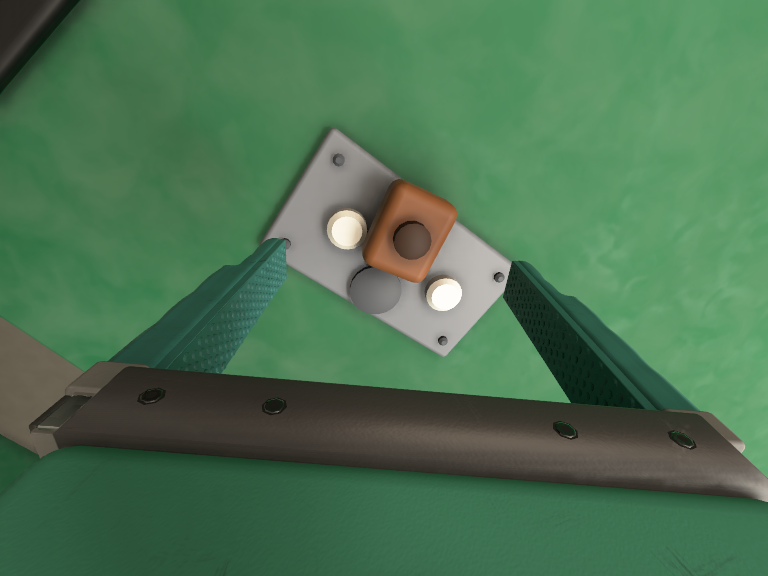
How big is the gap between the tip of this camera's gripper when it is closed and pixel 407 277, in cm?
3.8

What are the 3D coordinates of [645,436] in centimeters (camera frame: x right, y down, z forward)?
(5.3, 3.0, 7.2)

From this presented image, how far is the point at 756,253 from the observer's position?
304 mm

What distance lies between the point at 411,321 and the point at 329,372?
8.9 cm

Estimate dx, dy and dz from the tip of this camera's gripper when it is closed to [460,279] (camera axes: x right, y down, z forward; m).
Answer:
(0.052, 0.004, 0.073)

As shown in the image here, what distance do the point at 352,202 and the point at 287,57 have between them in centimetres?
9.4

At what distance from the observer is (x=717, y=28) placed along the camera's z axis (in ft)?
0.759

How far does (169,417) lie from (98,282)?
266 millimetres

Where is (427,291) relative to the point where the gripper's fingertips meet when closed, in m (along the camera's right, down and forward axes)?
(0.026, 0.014, 0.067)

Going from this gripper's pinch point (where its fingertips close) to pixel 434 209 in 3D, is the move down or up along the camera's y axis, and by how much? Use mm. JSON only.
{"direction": "up", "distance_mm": 39}

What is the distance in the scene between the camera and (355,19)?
0.213m

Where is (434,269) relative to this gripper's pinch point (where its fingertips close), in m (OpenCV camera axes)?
(0.031, -0.003, 0.068)

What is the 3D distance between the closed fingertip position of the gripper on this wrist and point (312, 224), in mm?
82

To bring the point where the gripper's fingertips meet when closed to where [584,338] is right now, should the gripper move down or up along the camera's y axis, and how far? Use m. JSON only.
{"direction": "down", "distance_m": 0.029}

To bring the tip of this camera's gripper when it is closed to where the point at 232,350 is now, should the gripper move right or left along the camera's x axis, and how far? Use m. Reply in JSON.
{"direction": "left", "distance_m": 0.066}

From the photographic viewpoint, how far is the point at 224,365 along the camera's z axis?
0.427 feet

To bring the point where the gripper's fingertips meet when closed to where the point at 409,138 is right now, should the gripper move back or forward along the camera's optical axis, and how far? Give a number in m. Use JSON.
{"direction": "forward", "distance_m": 0.035}

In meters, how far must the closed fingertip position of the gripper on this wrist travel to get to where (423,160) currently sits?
0.091

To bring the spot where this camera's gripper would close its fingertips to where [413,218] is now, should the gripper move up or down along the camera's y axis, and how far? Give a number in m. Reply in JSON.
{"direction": "up", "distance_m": 0.033}

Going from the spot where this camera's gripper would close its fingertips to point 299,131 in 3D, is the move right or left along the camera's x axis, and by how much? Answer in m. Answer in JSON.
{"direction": "left", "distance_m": 0.064}
